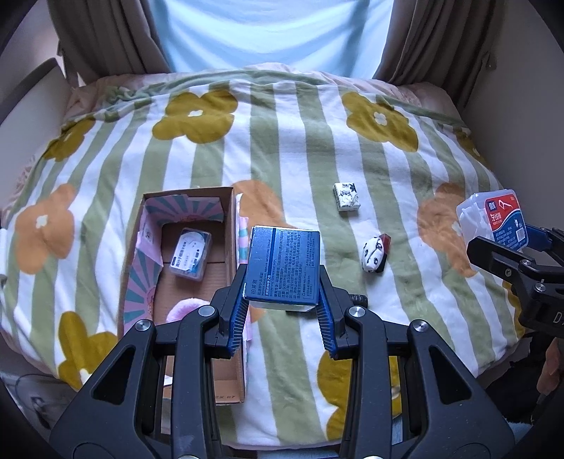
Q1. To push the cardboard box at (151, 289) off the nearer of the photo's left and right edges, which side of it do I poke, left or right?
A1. Right.

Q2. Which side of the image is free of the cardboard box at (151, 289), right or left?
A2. Right.

